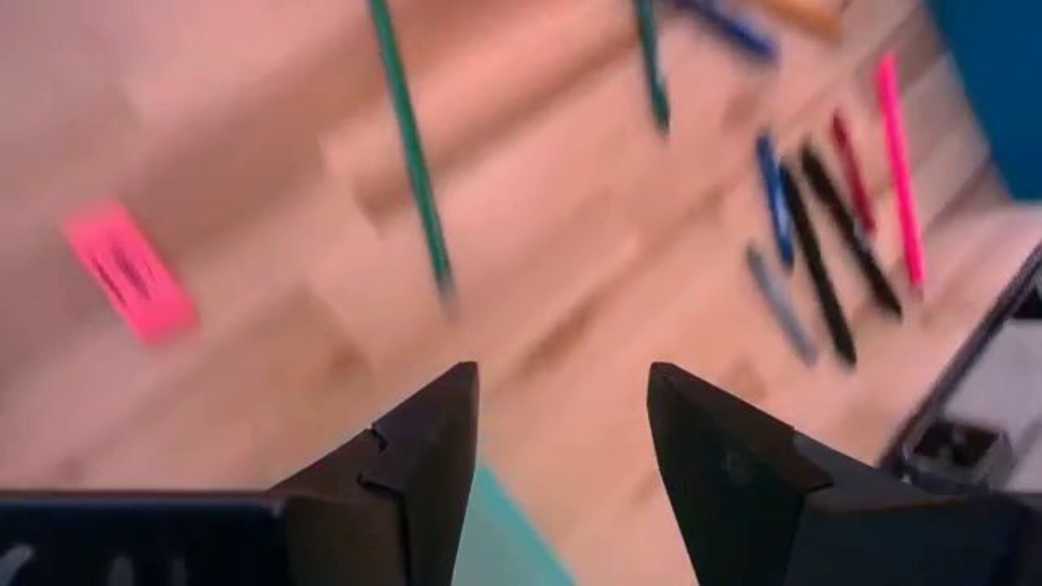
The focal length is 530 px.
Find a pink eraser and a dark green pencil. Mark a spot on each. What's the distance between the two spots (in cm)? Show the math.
Pink eraser: at (114, 251), depth ≈ 20.3 cm
Dark green pencil: at (417, 165), depth ≈ 24.9 cm
Offset across the image ≈ 11.7 cm
Depth offset = 24.9 - 20.3 = 4.6 cm
Total distance = √(offset across the image² + depth offset²) = √(11.7² + 4.6²) = 12.6 cm
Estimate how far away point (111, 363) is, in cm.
20.4
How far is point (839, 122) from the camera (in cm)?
35.4
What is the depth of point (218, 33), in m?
0.220
